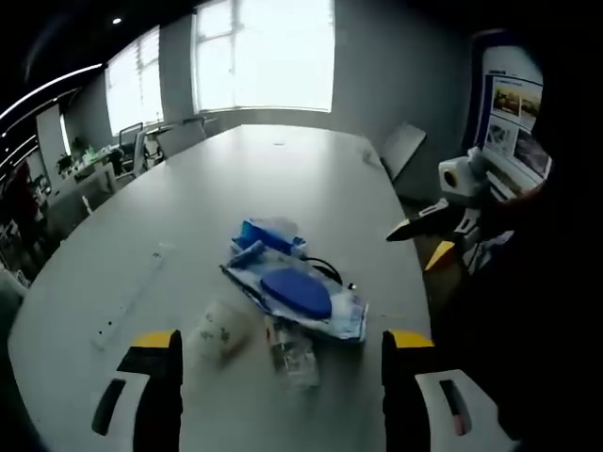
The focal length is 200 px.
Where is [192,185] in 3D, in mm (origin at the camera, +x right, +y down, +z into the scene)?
(-375, -206, 679)

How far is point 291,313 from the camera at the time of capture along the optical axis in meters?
0.25

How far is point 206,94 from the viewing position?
184.7 cm

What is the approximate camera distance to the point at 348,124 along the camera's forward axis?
1.66 meters

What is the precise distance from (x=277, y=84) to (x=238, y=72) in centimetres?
50.2

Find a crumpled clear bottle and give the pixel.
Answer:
(292, 353)

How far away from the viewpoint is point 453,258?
0.20m

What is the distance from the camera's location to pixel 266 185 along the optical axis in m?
0.64

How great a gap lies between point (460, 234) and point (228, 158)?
922 millimetres

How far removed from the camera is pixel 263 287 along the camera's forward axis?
278mm

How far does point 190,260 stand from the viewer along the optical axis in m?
0.41

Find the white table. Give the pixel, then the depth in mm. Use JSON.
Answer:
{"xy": [311, 179], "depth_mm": 676}

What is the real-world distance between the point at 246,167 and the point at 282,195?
0.28m

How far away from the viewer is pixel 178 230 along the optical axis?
48.2 cm

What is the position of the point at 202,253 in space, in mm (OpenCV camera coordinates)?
(-201, 33, 420)

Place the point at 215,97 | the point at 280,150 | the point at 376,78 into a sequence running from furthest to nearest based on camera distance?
the point at 215,97, the point at 376,78, the point at 280,150

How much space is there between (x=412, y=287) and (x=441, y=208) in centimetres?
18.3

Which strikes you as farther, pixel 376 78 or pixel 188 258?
pixel 376 78

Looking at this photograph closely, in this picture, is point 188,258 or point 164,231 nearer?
point 188,258

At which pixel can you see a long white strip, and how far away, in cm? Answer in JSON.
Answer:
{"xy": [127, 298], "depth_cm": 32.0}

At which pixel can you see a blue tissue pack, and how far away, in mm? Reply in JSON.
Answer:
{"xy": [267, 235], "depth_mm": 417}

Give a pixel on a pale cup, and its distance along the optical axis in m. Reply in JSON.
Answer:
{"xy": [219, 330], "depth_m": 0.237}

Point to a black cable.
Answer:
(330, 273)
